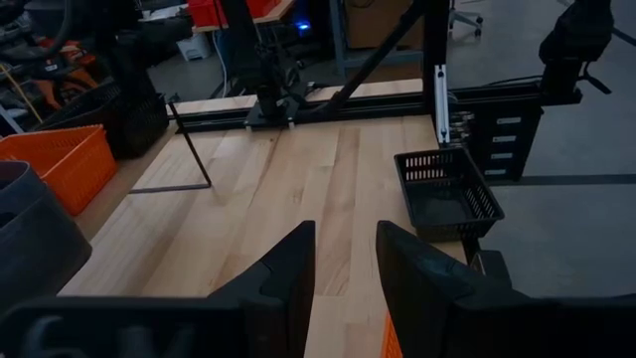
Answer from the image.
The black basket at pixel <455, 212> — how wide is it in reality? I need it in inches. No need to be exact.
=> ~5 in
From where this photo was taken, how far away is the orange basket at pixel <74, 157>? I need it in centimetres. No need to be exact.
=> ~37 cm
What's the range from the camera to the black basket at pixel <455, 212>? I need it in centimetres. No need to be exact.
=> ~50 cm
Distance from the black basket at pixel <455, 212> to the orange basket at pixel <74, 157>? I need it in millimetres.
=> ~518 mm
